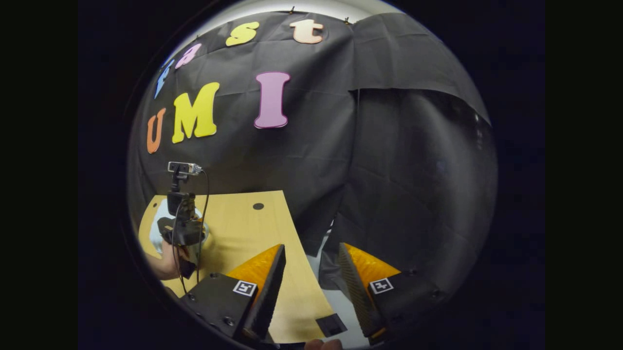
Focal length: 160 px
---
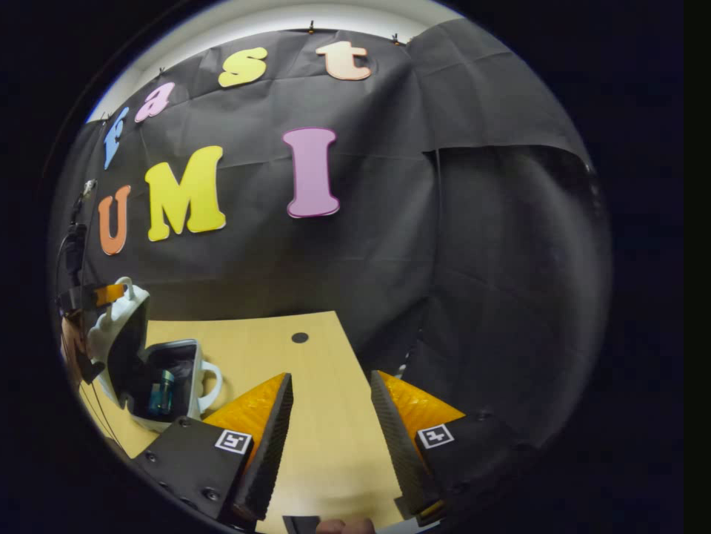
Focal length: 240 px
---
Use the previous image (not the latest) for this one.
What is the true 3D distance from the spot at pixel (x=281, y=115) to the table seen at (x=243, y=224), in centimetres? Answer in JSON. {"value_cm": 61.7}
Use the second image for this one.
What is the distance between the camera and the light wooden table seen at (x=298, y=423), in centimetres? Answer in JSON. {"value_cm": 40.4}
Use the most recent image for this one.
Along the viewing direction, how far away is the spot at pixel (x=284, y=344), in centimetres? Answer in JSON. {"value_cm": 68.7}
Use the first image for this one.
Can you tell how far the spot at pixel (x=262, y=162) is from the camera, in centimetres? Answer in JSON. {"value_cm": 82.3}
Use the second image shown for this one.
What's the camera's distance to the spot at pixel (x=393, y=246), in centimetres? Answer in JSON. {"value_cm": 90.8}
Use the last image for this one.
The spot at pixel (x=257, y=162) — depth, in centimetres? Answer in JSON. {"value_cm": 68.6}
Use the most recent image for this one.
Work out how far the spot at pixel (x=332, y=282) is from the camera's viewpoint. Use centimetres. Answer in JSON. {"value_cm": 87.6}
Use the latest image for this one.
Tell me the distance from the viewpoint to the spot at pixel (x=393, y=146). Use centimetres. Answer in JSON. {"value_cm": 79.7}
